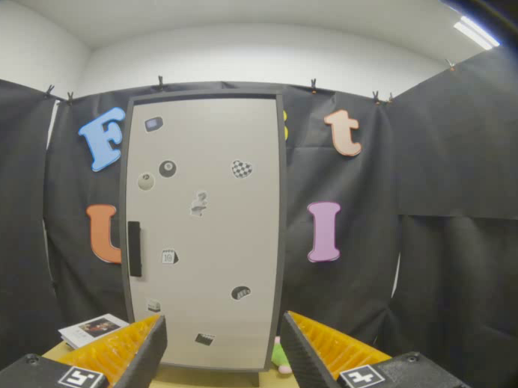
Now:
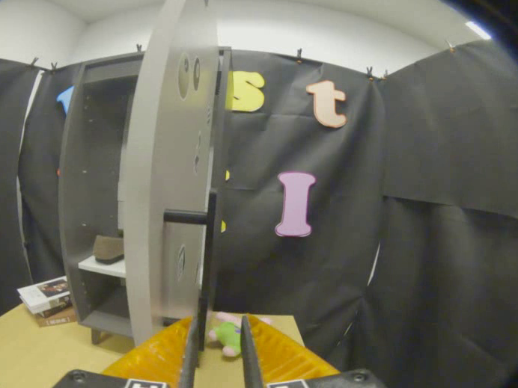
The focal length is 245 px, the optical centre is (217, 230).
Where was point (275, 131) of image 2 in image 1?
[300, 164]
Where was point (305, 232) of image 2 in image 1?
[334, 256]
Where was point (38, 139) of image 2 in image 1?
[62, 174]
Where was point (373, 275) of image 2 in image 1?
[396, 287]
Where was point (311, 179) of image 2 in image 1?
[336, 206]
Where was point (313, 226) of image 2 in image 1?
[341, 250]
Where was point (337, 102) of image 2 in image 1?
[352, 131]
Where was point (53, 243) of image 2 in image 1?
[85, 282]
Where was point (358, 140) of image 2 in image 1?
[373, 165]
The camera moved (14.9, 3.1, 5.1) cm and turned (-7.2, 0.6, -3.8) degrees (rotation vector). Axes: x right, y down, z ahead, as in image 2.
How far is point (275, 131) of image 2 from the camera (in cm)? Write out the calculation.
Same point in image 1: (300, 164)
Lens distortion: too large to triangulate
Estimated depth ≈ 93.2 cm
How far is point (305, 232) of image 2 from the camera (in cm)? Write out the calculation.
Same point in image 1: (334, 256)
Lens distortion: too large to triangulate
Estimated depth ≈ 100.8 cm
